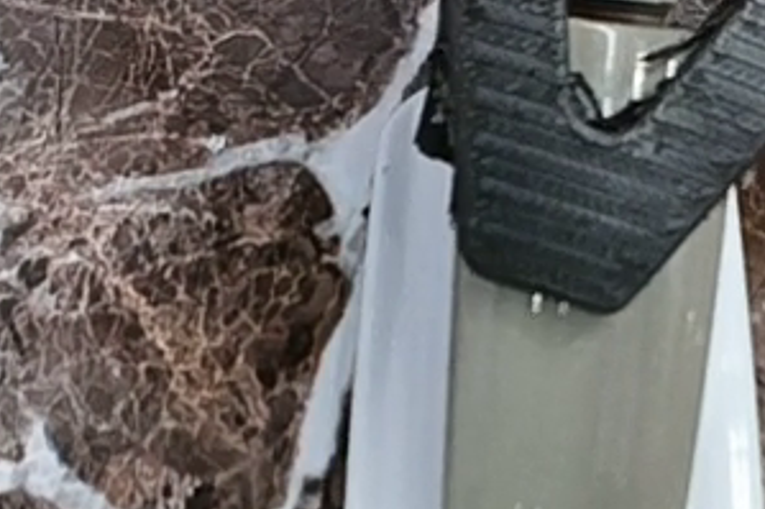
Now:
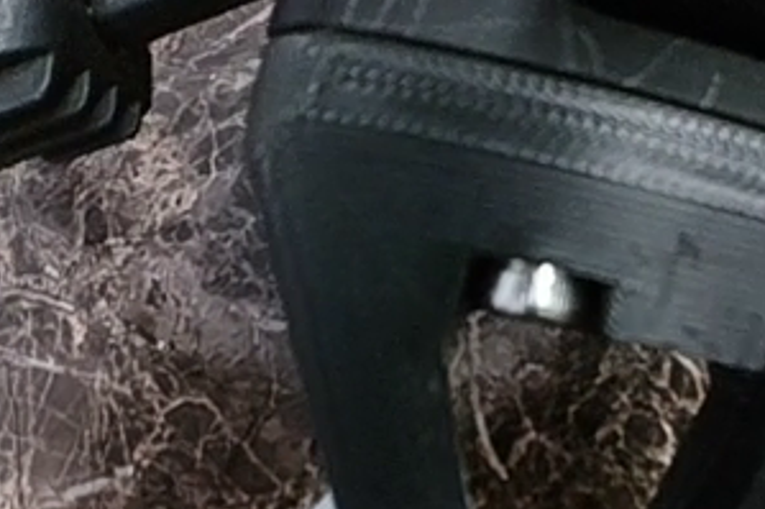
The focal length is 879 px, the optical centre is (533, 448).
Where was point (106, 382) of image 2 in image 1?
[156, 24]
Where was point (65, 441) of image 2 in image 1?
[109, 74]
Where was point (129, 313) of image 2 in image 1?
out of view
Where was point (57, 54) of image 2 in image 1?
out of view
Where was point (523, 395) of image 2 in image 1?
hidden
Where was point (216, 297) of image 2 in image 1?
out of view
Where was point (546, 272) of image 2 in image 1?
out of view
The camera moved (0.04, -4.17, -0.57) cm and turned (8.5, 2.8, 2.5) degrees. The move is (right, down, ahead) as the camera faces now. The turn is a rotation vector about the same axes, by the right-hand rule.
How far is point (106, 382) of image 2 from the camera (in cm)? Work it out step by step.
In image 1: (156, 24)
Lens distortion: too large to triangulate
Estimated depth ≈ 15.1 cm
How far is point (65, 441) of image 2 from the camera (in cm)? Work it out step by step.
In image 1: (109, 74)
Lens distortion: too large to triangulate
Estimated depth ≈ 14.4 cm
